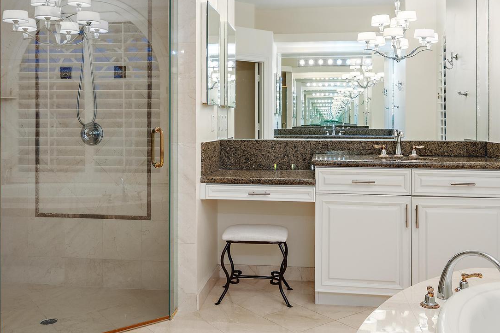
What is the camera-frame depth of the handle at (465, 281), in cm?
207.7
